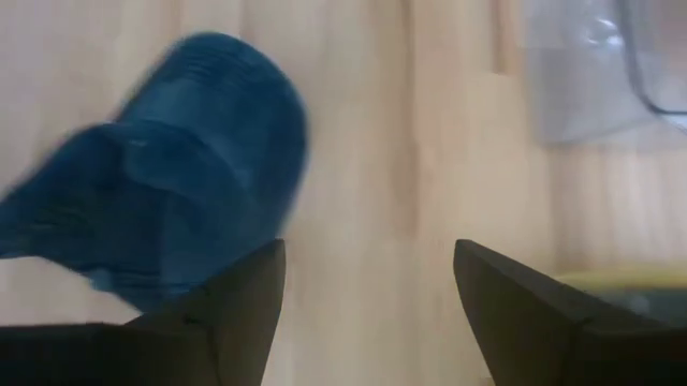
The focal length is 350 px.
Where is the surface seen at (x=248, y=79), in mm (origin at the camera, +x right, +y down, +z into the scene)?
(-62, -75, 228)

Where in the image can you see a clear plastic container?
(612, 74)

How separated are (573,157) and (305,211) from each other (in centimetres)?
23.0

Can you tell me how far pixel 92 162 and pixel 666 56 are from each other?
0.471m

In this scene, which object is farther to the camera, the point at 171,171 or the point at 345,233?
the point at 345,233

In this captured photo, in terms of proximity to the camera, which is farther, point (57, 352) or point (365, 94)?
point (365, 94)

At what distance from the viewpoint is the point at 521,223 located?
281 millimetres

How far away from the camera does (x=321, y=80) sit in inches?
11.00

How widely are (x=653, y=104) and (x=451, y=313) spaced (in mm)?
263

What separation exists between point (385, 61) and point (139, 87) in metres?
0.187

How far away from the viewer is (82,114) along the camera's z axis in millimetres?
258

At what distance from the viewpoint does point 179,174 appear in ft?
0.692

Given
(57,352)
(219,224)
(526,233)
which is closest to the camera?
(57,352)

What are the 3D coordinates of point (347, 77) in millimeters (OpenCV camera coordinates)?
(3, -95, 282)

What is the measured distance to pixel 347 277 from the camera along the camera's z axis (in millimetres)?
261

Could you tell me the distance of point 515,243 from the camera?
278 millimetres

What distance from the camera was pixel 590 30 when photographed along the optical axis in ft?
1.023

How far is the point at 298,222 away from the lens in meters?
0.263
